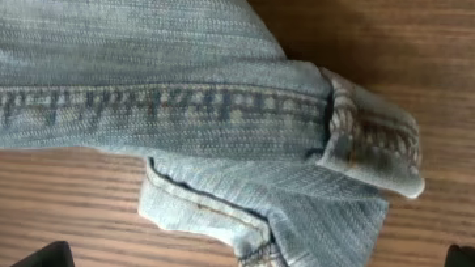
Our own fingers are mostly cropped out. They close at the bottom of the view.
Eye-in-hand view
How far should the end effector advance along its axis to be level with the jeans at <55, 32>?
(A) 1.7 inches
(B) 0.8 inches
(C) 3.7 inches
A
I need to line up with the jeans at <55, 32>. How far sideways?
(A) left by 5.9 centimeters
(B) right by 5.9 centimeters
A
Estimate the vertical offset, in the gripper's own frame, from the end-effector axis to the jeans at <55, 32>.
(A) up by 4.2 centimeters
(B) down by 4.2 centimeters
A
